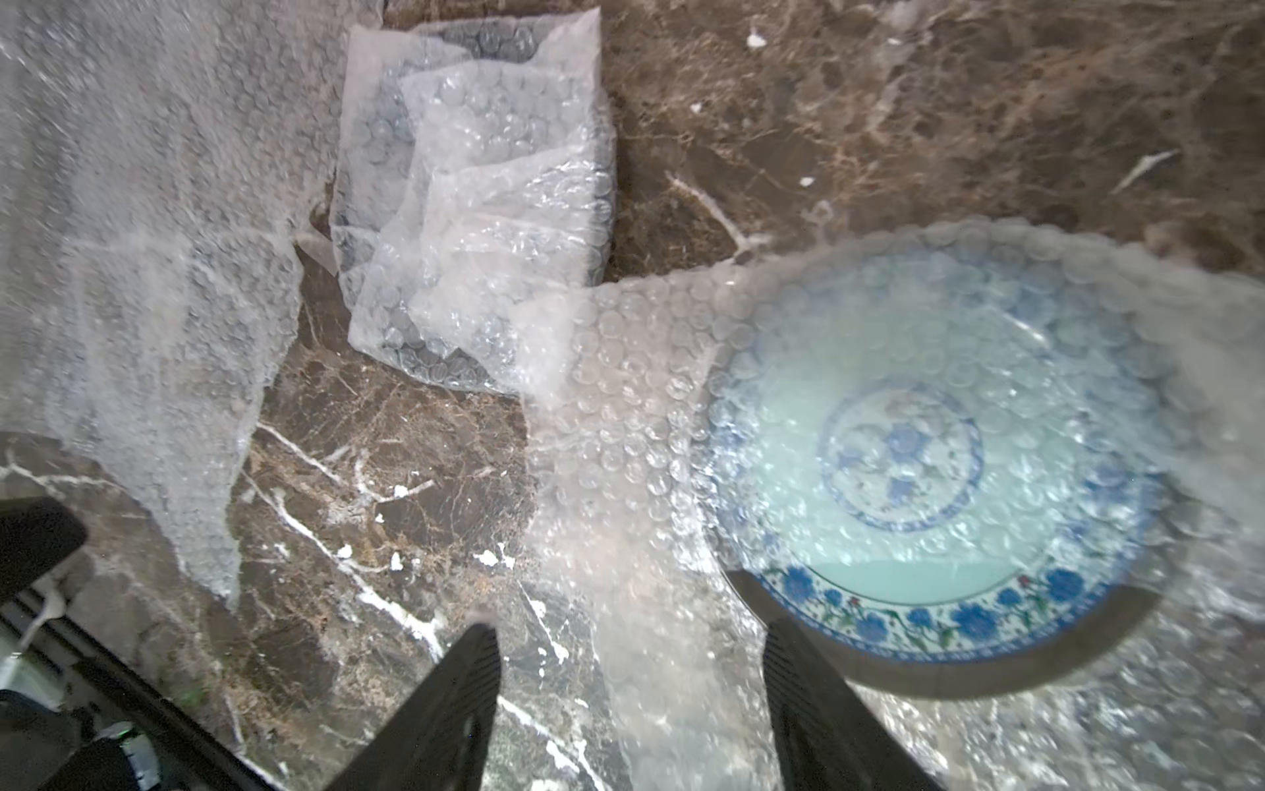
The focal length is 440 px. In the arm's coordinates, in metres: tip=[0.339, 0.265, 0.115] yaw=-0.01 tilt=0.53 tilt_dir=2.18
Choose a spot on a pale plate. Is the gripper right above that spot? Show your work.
Pale plate: at (924, 480)
Where the gripper would land: (708, 507)
Gap right in the picture ≈ 0.080 m
Gap up in the picture ≈ 0.017 m
Picture right, in the arm's axes = (cos(yaw), sin(yaw)) = (cos(-0.01), sin(-0.01)) = (1.000, -0.010)
Picture up, in the arm's axes = (-sin(yaw), cos(yaw)) = (0.010, 1.000)
Move = gap right × picture right + gap up × picture up = 0.080 × (1.000, -0.010) + 0.017 × (0.010, 1.000) = (0.080, 0.016) m
New position = tip + move = (0.339, 0.265) + (0.080, 0.016) = (0.419, 0.281) m
Distance to move = √(0.080² + 0.016²) = 0.082 m
Lined up (within 0.02 m)? 0.082 ≥ 0.02, so no
